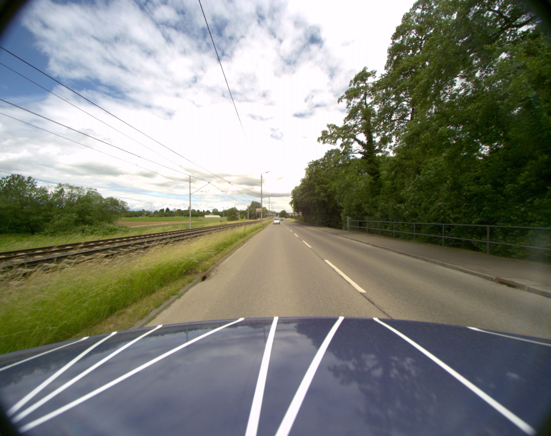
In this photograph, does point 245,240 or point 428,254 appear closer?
point 428,254

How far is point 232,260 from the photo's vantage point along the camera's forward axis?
7.96 m

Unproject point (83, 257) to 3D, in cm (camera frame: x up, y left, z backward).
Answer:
(-159, 834, -837)

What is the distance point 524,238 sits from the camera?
6.50 metres

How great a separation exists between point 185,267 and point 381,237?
14.4m

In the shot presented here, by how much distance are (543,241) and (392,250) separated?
14.8 feet

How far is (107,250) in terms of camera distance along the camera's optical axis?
10.5m

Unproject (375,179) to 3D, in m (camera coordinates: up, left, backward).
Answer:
(3.78, -9.30, -18.24)

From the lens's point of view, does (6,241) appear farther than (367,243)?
Yes

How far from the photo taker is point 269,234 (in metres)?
19.4

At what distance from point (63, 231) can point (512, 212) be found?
4804 cm

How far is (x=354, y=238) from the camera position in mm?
15365

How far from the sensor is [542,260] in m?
6.30

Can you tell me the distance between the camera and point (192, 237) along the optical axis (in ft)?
59.8

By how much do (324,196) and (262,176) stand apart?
409 inches

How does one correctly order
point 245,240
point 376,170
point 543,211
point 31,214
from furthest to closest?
point 31,214
point 376,170
point 245,240
point 543,211

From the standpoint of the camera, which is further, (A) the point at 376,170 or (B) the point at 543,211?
(A) the point at 376,170

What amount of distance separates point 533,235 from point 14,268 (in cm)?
1645

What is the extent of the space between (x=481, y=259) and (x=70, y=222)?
4646cm

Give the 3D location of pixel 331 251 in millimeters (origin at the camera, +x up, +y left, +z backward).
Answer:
(-1561, -2768, -9791)

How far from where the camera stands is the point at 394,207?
13995 mm

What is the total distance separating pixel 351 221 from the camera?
22.3 metres

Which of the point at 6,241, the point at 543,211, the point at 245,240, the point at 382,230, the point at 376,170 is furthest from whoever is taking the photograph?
the point at 6,241
